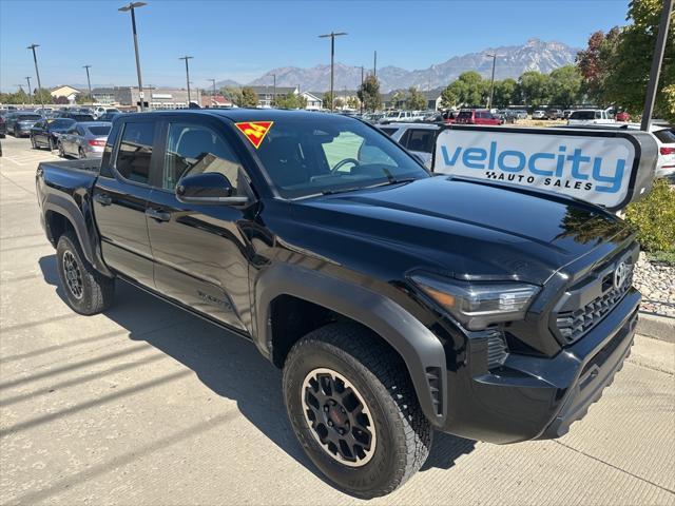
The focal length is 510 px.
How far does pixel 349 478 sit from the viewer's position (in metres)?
2.50

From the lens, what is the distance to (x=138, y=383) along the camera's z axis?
11.9 feet

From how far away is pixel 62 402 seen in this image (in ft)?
11.1

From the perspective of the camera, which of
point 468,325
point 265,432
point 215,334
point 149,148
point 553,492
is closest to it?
point 468,325

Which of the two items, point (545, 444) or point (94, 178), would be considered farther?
point (94, 178)

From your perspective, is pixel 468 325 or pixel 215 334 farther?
pixel 215 334

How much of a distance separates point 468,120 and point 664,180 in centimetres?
2875

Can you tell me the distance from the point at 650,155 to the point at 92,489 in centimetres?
556

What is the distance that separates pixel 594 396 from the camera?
2.26m

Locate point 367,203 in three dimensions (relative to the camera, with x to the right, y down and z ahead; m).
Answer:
(0.16, -0.26, 2.65)

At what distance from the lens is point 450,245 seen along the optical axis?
212cm

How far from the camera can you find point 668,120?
11359 millimetres

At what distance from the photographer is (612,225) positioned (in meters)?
2.71

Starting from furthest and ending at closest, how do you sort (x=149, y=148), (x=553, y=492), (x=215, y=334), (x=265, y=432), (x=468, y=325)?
(x=215, y=334) > (x=149, y=148) > (x=265, y=432) > (x=553, y=492) > (x=468, y=325)

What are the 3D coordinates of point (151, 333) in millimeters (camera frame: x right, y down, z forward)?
(-1612, 699, 4406)

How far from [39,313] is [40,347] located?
86cm

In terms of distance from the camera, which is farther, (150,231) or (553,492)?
(150,231)

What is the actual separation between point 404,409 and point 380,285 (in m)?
0.56

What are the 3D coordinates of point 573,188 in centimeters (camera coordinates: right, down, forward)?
(258, -71, 556)

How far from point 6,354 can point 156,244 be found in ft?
5.86

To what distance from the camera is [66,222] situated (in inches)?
191

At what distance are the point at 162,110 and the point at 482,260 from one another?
109 inches

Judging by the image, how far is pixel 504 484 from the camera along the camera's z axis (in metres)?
2.62
